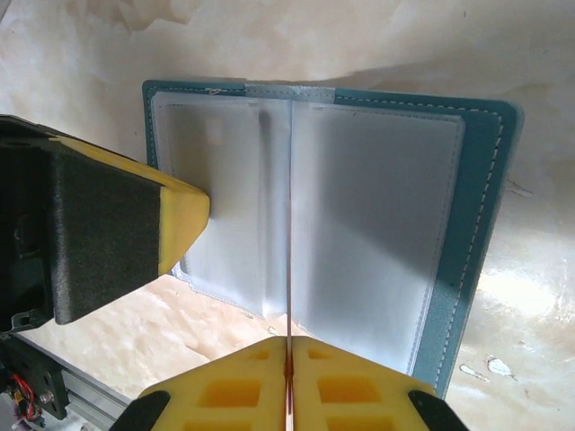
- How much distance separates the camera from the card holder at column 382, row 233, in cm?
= 12.7
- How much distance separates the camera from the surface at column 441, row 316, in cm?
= 12.6
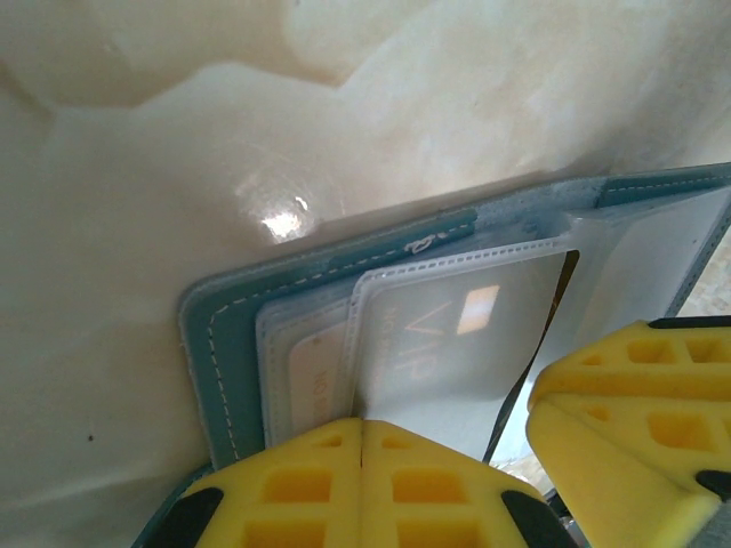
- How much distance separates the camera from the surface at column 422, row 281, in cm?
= 7.9
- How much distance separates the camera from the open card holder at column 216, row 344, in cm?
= 6.7
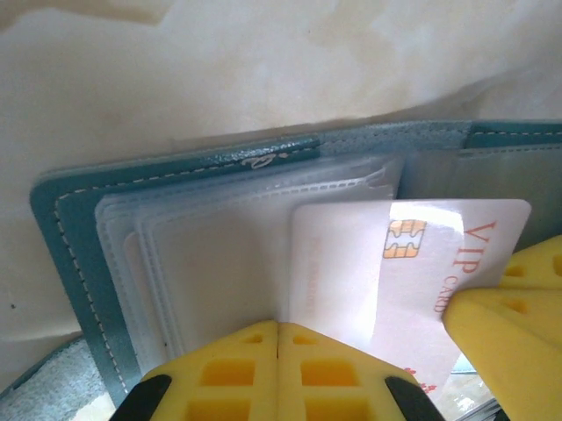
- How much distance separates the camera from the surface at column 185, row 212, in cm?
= 7.0
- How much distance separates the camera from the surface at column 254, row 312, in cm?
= 8.7
